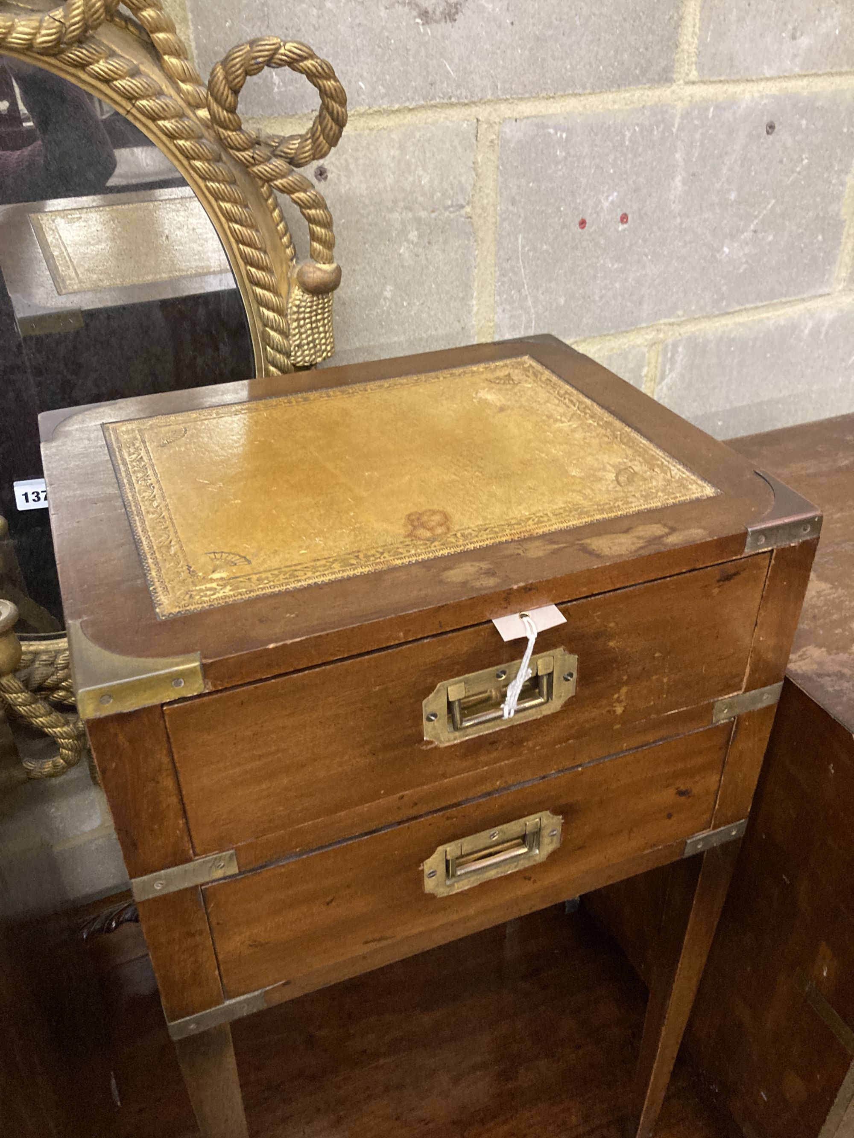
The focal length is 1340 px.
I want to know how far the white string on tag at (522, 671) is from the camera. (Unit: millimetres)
784 millimetres
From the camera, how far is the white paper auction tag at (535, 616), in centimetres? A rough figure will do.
77 centimetres
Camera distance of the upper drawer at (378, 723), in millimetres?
778 millimetres
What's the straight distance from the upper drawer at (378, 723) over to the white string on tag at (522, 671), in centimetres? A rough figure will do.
9 centimetres
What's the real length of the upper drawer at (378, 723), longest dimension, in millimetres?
350 millimetres
